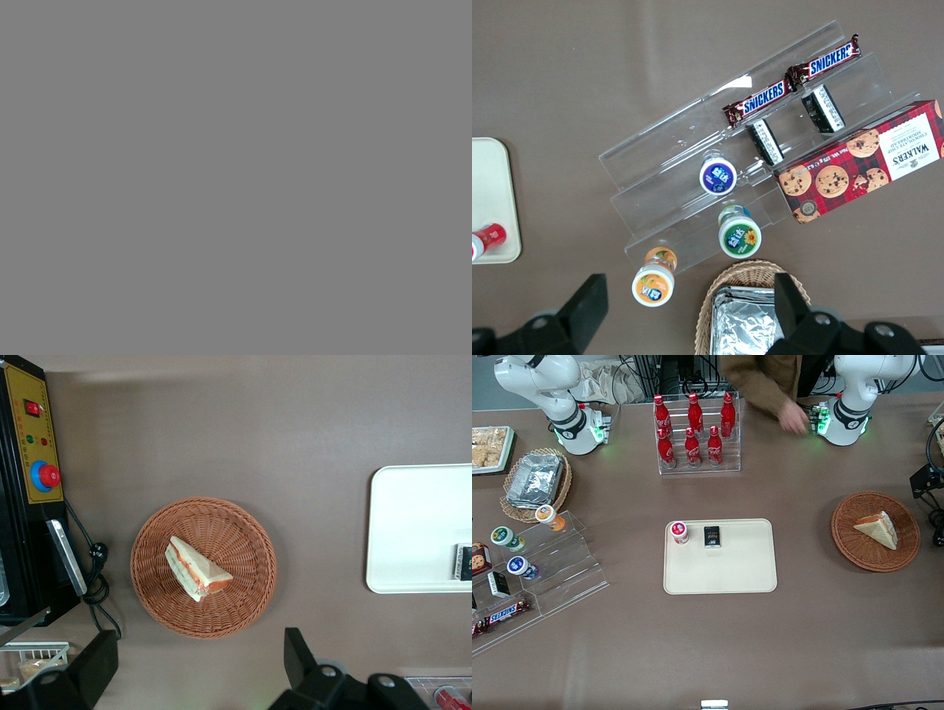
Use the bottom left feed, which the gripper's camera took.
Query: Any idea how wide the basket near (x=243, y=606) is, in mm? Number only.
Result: 295
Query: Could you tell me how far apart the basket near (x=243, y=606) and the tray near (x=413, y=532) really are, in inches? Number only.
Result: 15.1
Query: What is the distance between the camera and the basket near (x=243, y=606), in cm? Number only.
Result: 60.8
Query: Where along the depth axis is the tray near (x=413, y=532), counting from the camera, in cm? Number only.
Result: 58.5
